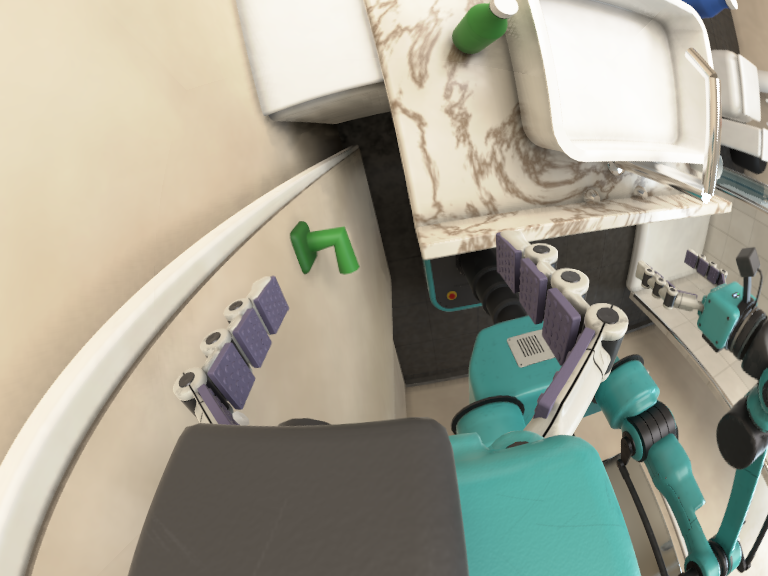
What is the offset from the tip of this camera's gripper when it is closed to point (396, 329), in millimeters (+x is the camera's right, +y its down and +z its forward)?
(76, 264, 1645)

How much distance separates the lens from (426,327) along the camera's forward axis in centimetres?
178.6

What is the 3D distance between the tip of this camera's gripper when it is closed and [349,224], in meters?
0.596

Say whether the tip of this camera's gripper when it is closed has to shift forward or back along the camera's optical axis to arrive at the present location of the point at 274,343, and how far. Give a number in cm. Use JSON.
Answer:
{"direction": "forward", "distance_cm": 10.6}

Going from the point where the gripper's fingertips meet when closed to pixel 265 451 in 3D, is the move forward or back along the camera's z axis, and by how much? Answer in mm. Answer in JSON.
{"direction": "back", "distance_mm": 127}

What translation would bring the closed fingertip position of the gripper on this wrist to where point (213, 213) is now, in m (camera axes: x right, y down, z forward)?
(-0.200, -0.079, 0.146)

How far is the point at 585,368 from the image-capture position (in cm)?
6.0

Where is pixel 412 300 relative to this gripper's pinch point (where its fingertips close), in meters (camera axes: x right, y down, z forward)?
(0.164, 0.080, 1.534)

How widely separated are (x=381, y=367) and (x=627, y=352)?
6.845 ft

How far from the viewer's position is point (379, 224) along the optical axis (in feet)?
4.755

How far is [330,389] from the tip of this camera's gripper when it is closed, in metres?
0.277

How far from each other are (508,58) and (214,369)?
588 mm

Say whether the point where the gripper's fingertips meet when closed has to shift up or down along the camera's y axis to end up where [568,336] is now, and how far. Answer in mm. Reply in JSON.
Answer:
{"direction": "down", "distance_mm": 24}

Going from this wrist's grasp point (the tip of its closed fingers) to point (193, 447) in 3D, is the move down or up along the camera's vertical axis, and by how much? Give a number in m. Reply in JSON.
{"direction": "down", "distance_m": 0.025}

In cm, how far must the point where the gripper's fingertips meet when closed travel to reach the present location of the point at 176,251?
21.5

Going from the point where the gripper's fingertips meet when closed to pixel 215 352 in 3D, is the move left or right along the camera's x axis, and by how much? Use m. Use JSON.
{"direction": "left", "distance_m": 0.067}

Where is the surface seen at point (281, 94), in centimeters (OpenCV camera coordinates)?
(-18.6, -35.1, 42.9)

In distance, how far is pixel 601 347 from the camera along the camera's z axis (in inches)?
2.67

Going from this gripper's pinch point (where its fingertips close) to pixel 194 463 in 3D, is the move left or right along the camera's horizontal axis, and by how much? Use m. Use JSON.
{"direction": "left", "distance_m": 0.020}

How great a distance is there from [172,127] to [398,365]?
182.4cm
